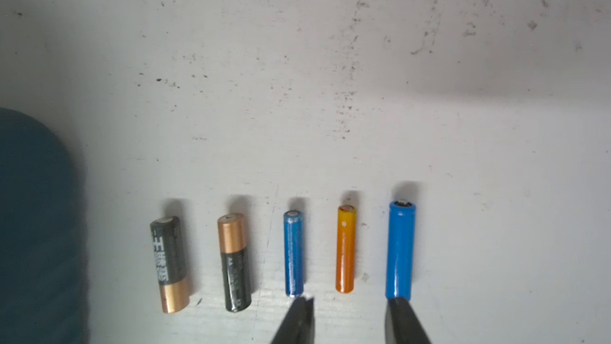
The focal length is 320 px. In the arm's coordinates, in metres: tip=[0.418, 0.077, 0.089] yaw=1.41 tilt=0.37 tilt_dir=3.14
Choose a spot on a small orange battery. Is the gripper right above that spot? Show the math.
Small orange battery: at (346, 212)
Spot straight below the gripper: (352, 220)
Gap right in the image ≈ -0.003 m
Gap up in the image ≈ 0.004 m
Image right, in the arm's axes = (cos(yaw), sin(yaw)) = (cos(1.41), sin(1.41)) = (0.160, 0.987)
Image up, in the arm's axes = (-sin(yaw), cos(yaw)) = (-0.987, 0.160)
Move = gap right × image right + gap up × image up = -0.003 × (0.160, 0.987) + 0.004 × (-0.987, 0.160) = (-0.004, -0.002) m
Goal = tip + move = (0.418, 0.077) + (-0.004, -0.002) = (0.414, 0.075) m
Distance to move = √((-0.004)² + (-0.002)²) = 0.004 m
Lined up (within 0.02 m)? 0.004 < 0.02, so yes
